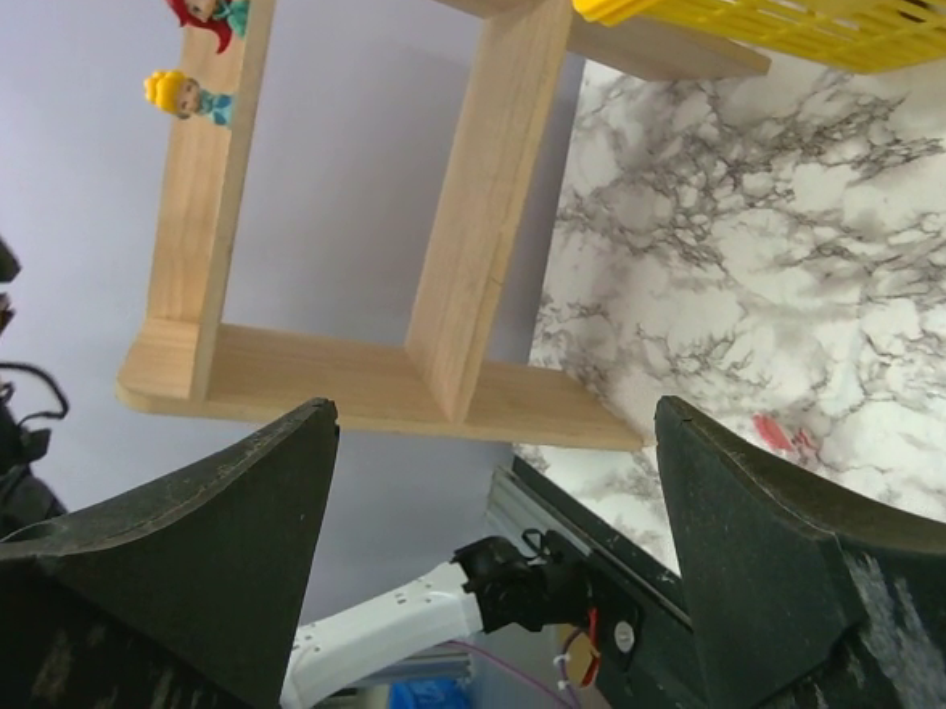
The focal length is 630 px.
- the yellow-haired toy at <177, 94> distance from fingertips: 41.1 centimetres
